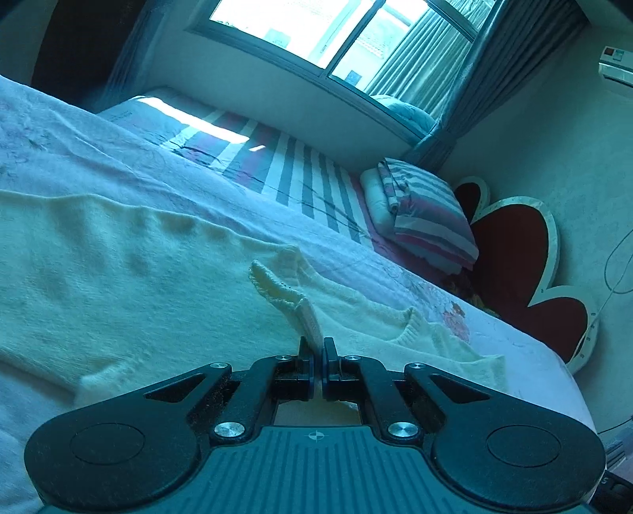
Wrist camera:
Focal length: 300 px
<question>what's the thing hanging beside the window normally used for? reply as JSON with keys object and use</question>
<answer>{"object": "curtain", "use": "blocking light and giving privacy at a window"}</answer>
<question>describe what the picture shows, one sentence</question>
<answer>A black gripper pinches part of a cream knitted garment laid out on a bed, with a striped bed, a window and a red headboard with a pale border behind it.</answer>
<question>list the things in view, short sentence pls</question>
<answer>A gripper, a cream knit garment, bedding, a striped pillow, a red headboard, curtains, a window and part of a white wall unit.</answer>
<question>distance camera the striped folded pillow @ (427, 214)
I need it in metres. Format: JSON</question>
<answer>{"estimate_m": 1.22}</answer>
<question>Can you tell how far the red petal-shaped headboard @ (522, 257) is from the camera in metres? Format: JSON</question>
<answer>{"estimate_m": 1.22}</answer>
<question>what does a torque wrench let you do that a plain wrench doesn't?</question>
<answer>It lets you tighten a fastener to a set torque.</answer>
